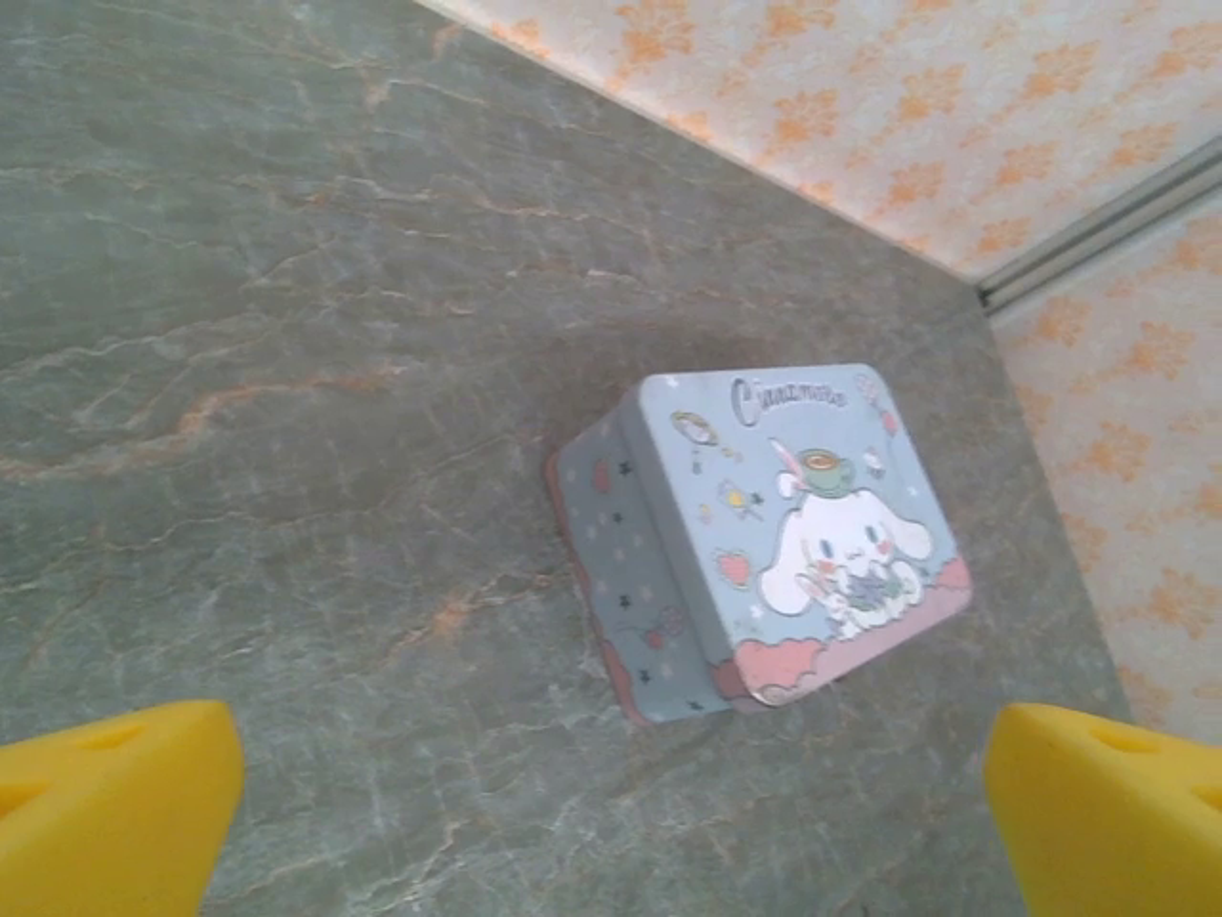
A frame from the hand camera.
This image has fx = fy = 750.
I'm about to grab the tin at <764, 545>. How wide is it in inches?
5.0 in.

